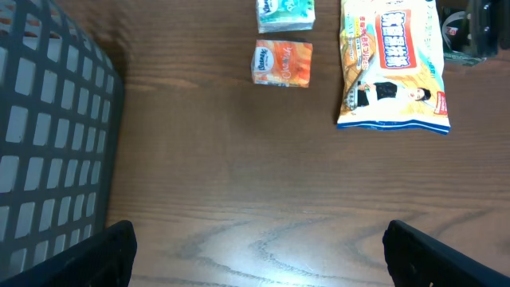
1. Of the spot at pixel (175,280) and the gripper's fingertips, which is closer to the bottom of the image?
The spot at pixel (175,280)
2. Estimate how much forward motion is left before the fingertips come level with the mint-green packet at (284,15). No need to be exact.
~30 cm
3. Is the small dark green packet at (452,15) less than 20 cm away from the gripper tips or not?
No
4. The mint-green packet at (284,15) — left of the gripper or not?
No
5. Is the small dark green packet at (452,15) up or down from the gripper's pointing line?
Up
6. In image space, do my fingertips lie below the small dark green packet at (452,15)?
Yes
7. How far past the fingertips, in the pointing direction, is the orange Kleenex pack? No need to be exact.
~27 cm
